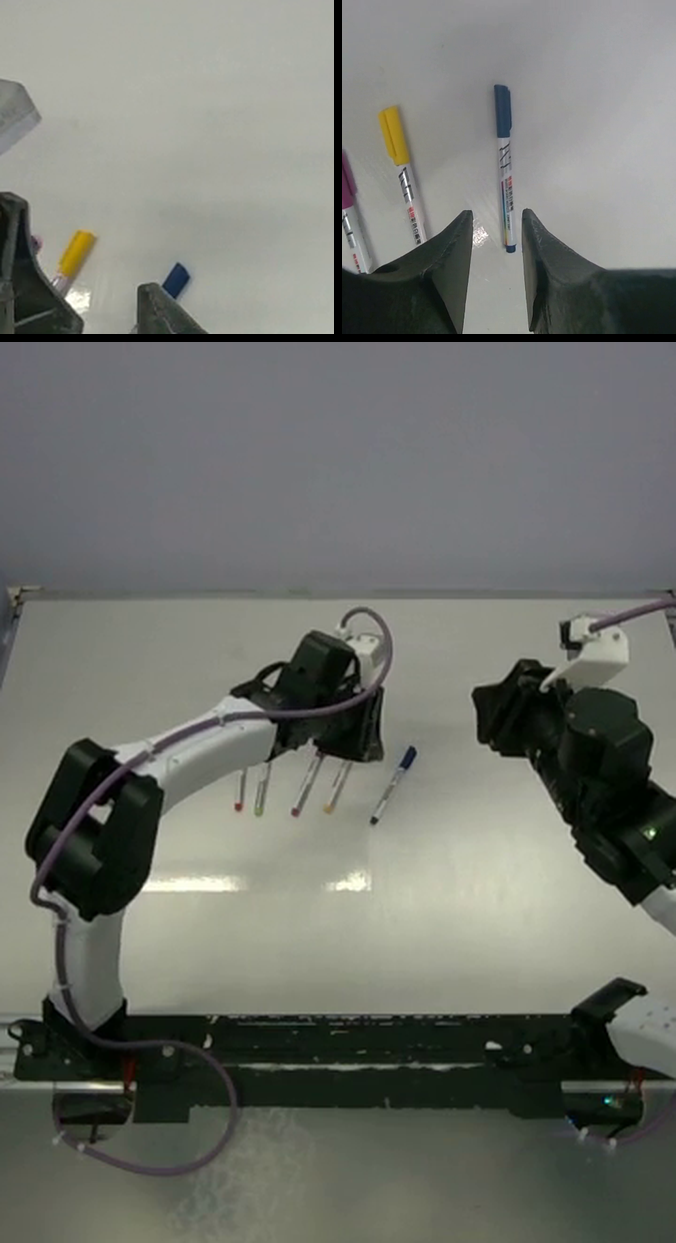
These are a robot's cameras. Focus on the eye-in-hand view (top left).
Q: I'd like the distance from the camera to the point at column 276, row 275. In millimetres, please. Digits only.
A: 453
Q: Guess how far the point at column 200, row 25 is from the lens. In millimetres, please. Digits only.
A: 589
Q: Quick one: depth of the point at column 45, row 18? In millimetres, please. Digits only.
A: 643
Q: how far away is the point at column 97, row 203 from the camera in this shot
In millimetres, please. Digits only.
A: 514
